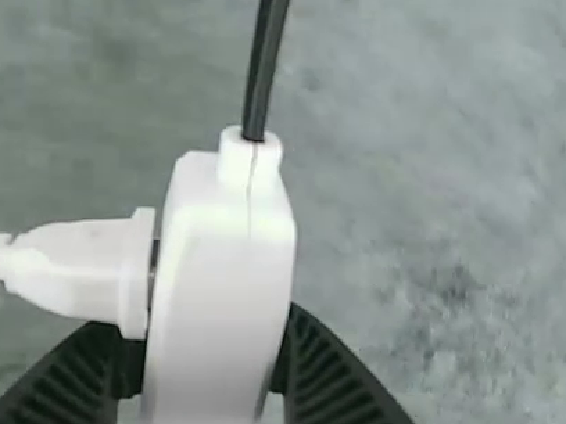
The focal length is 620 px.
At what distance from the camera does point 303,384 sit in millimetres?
100

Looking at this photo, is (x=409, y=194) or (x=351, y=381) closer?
(x=351, y=381)

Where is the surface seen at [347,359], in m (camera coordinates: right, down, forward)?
(0.011, 0.024, 0.104)

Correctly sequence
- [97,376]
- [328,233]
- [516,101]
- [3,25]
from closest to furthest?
1. [97,376]
2. [3,25]
3. [328,233]
4. [516,101]

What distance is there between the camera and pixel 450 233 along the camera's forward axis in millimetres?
212

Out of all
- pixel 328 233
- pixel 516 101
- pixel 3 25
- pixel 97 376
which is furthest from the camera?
pixel 516 101

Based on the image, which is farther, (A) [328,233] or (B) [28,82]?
(A) [328,233]

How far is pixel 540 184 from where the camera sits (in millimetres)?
227

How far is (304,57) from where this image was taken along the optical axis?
0.204 m

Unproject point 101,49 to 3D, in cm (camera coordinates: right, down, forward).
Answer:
(-5.3, -4.8, 18.2)

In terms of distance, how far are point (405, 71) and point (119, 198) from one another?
4.14 inches

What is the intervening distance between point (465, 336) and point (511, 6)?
0.119 m

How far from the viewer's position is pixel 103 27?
0.183 metres

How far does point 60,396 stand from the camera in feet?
0.297

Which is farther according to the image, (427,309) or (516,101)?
(516,101)

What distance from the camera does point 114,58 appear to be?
18.3cm

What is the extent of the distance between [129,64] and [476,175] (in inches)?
4.75

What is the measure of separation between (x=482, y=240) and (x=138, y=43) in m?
0.129

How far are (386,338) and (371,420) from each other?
10.9 cm

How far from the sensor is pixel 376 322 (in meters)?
0.199

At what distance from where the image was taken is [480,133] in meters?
0.221

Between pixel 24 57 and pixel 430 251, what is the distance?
13.9 centimetres

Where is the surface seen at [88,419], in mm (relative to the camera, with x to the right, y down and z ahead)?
(-28, 30, 89)
